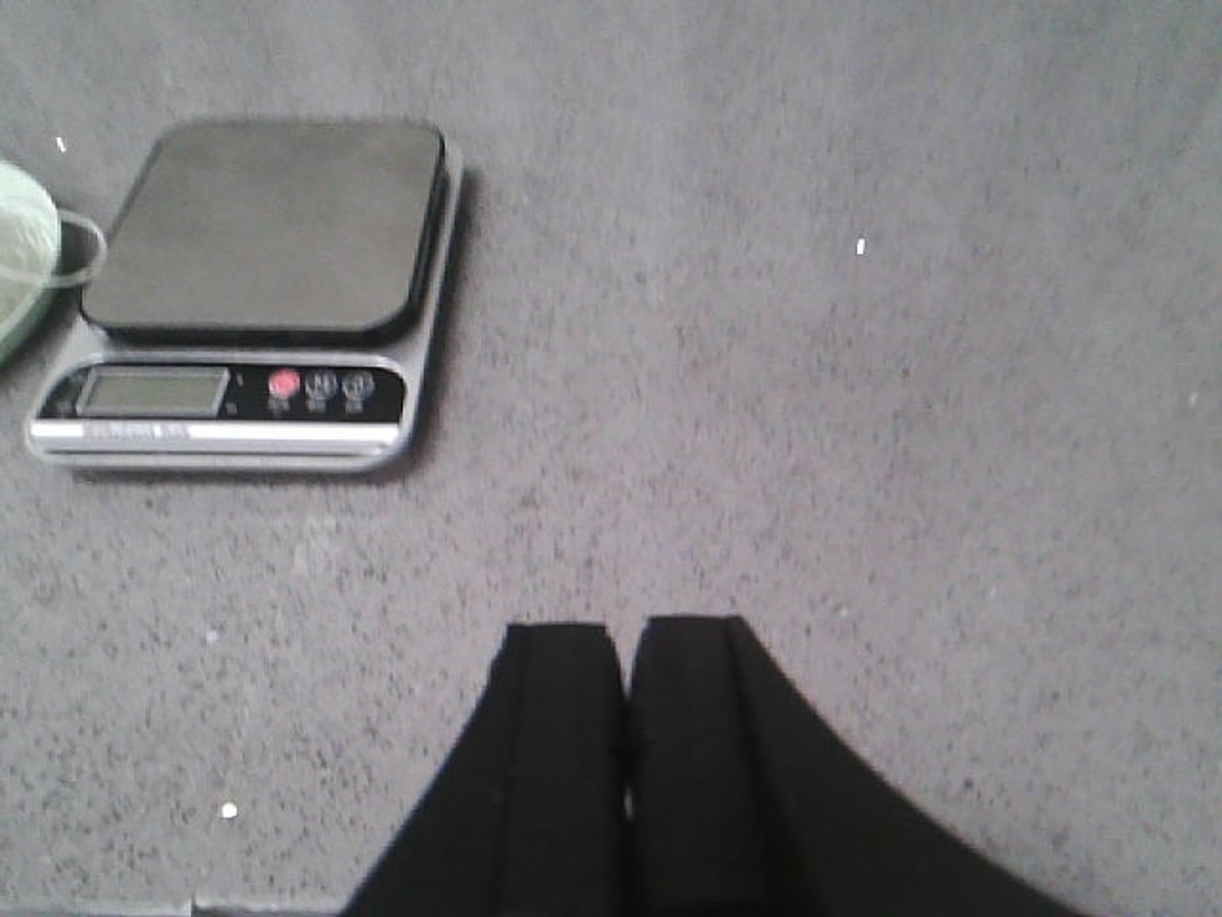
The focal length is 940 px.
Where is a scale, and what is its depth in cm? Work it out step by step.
Position in the image: (252, 333)
Endpoints: (86, 294), (437, 298)
Apparent size = sqrt((437 - 86)^2 + (298 - 294)^2) = 351 px
Actual size: about 14.0 cm
Distance = focal length * actual size / apparent size = 940 * 14.0 / 351 = 37.5 cm
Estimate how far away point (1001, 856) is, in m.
0.285
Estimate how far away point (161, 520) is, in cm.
36.0
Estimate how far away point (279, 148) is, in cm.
44.2
